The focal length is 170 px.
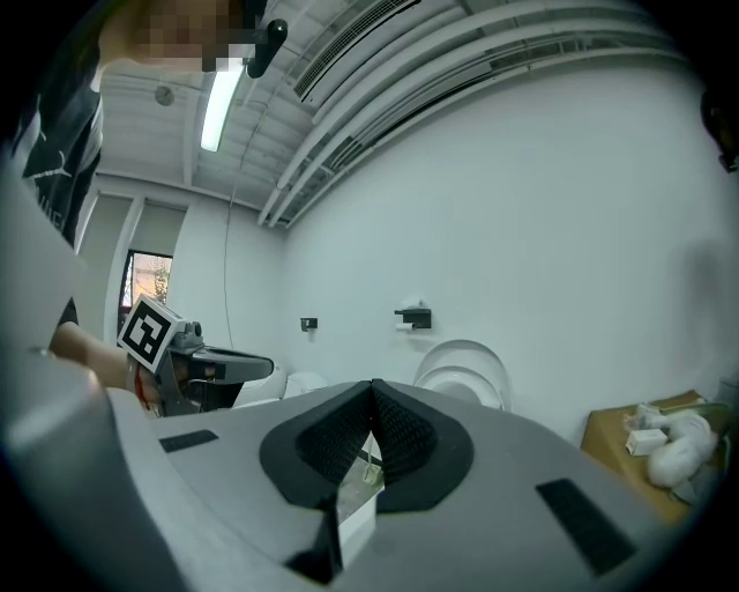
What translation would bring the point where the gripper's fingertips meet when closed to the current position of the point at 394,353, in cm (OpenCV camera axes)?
(14.1, 27.3, 87.2)

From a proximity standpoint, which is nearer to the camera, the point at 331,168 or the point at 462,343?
the point at 462,343

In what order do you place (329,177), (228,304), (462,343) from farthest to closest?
(228,304) → (329,177) → (462,343)

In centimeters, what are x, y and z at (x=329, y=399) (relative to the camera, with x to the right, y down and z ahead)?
(-2.0, 4.9, 7.6)

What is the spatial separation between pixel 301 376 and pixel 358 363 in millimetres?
436

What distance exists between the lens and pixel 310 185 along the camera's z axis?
2078 millimetres

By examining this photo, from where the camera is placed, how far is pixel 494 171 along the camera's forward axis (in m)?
0.669

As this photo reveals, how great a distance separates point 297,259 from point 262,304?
82.3 centimetres

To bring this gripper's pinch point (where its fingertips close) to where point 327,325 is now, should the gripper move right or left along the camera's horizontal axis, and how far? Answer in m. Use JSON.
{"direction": "left", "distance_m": 0.365}

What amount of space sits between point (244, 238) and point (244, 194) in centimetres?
64.3

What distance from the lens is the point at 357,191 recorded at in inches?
55.64

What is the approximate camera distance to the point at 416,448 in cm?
5.8

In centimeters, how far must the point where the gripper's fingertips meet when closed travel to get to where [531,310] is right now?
77.9

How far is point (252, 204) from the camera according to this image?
6.745 ft

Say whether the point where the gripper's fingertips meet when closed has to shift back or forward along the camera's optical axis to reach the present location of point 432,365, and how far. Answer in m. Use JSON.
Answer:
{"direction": "forward", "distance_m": 0.515}

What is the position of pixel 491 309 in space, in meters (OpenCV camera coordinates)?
(0.513, 0.054, 0.662)

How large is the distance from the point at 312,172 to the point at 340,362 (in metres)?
1.803

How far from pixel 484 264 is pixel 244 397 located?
2.060m

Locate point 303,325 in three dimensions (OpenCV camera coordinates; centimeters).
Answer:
(-64.4, 27.3, 158.8)

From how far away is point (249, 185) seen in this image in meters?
1.851

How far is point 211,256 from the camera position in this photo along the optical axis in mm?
1780

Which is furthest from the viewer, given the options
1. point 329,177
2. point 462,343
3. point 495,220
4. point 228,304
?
point 228,304

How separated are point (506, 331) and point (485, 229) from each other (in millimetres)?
465

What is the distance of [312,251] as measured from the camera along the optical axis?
1.817m

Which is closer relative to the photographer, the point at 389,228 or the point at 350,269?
the point at 389,228

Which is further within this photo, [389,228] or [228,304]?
[228,304]

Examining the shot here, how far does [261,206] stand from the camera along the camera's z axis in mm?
2135
